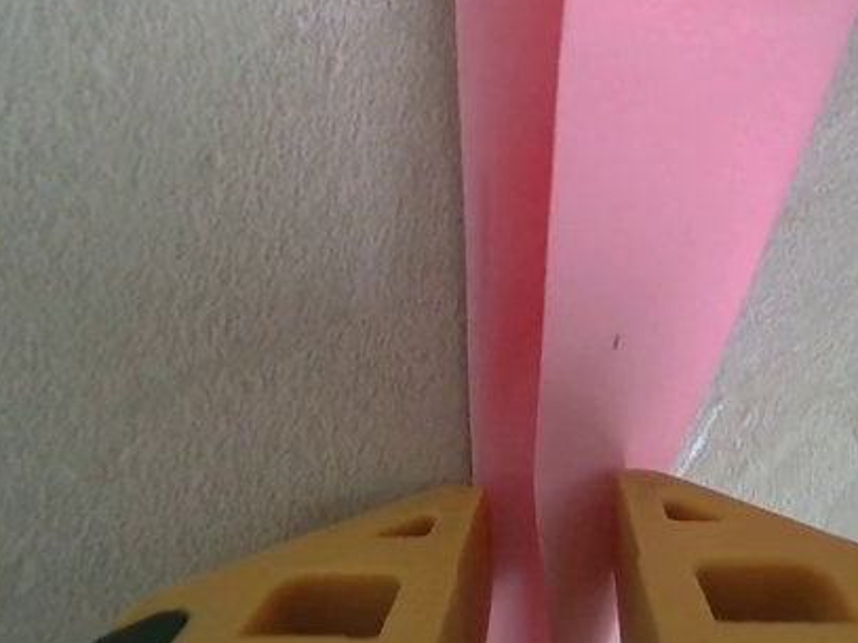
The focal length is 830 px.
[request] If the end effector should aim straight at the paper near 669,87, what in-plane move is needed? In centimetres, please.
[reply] 1.4 to the right / 4.4 up
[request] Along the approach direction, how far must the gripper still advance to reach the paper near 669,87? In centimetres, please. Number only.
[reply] 1.7
